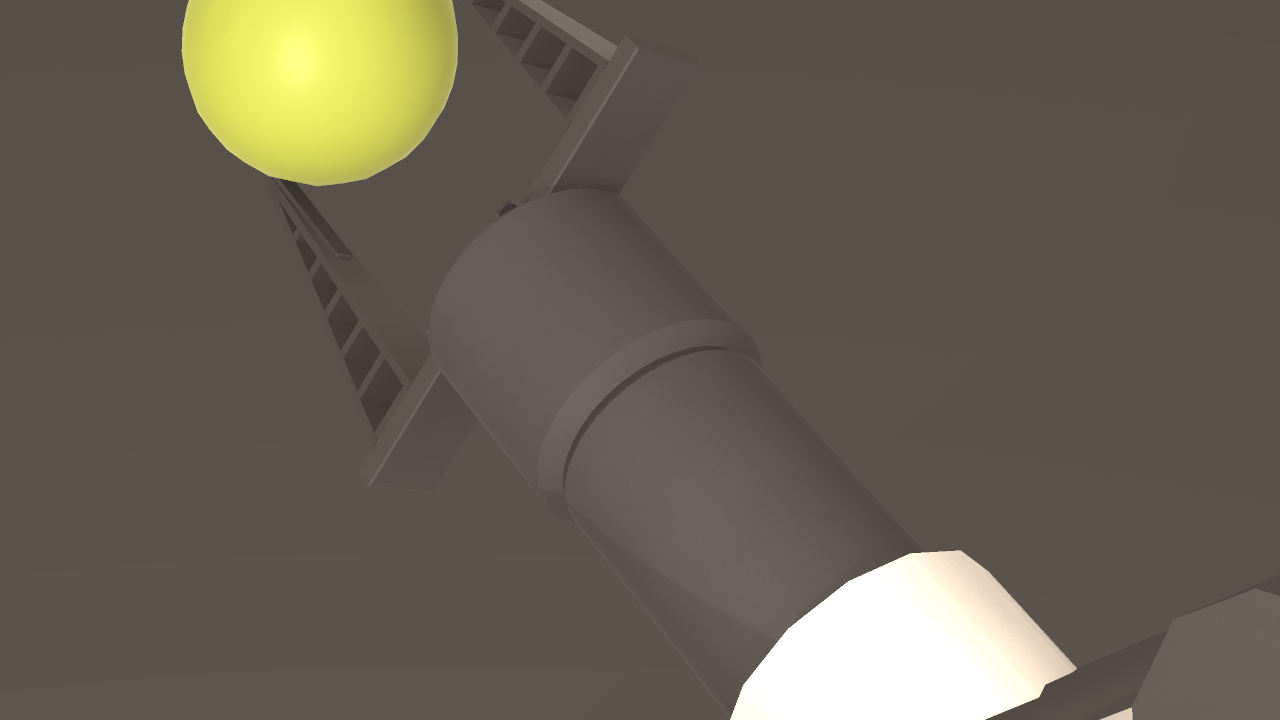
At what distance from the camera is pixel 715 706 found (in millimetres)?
1910

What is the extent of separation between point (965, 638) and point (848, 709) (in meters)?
0.027

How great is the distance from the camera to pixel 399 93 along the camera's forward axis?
66.7 centimetres

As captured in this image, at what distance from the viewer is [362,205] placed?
7.912ft

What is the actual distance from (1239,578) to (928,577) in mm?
1550

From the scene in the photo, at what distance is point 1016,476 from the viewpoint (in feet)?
6.941

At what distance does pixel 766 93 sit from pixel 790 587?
205.4 centimetres

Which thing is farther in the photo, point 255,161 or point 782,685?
point 255,161

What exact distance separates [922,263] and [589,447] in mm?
1791

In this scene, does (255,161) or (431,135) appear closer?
(255,161)

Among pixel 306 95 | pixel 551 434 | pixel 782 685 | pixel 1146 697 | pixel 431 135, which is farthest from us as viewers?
pixel 431 135

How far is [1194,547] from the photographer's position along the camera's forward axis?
6.724 feet

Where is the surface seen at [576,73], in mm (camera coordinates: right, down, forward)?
(-15, -68, 627)

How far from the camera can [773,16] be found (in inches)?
105.67

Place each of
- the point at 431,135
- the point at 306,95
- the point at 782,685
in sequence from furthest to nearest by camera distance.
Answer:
1. the point at 431,135
2. the point at 306,95
3. the point at 782,685

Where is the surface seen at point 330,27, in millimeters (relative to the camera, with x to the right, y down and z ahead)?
(-76, -82, 655)

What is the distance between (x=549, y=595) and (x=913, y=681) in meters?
1.499

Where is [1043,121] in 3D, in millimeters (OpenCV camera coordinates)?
(384, -227, 2531)

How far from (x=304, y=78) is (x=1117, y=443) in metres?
1.570

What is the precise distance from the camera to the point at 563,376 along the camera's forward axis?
22.90 inches

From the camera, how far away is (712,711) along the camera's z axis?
1.906m

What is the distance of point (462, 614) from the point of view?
1.985 m
